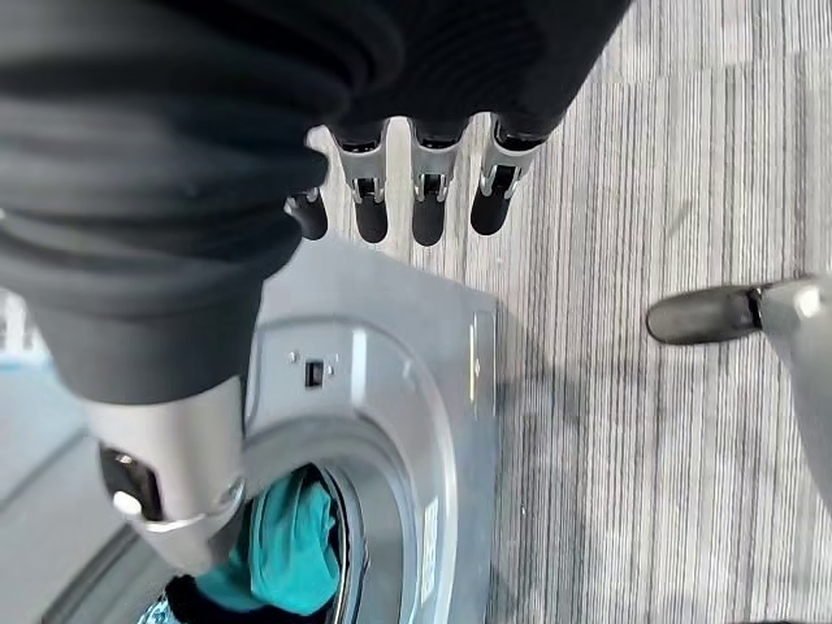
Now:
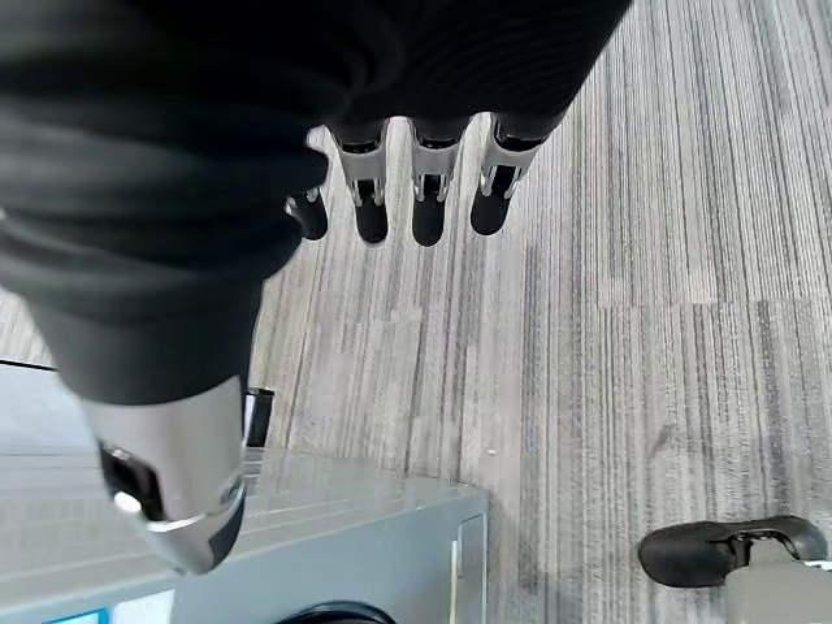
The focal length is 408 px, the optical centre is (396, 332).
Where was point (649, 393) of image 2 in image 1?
[671, 170]
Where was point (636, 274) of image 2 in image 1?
[666, 42]
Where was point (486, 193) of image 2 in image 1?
on the gripper
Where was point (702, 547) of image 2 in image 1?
[718, 310]
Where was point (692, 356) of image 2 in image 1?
[720, 124]
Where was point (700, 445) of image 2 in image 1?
[720, 216]
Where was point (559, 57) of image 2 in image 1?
on the gripper
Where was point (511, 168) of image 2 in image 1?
on the gripper
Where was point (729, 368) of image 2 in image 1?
[759, 131]
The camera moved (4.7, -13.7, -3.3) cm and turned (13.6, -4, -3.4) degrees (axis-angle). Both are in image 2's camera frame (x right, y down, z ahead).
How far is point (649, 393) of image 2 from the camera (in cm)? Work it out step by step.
Match in image 1: (671, 170)
Lens distortion: small
With the camera's turn undone = (671, 170) rotated by (-13.6, 4, 3.4) degrees = (703, 286)
Shift in y = 286 - 393 = -107 px
Pixels from centre = 286 - 332 = -46 px
Depth = (focal length · move down - pixels from centre · move ahead) / shift = (408 · (-13.7) - (-46) · (-3.3)) / (-107) = (-5589.6 - 151.8) / (-107) = -5741.4 / (-107) = 53.7 cm
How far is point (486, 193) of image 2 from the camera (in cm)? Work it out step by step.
Match in image 1: it moves with the camera, so can't triangulate
Depth by eye ≈ 17.3 cm
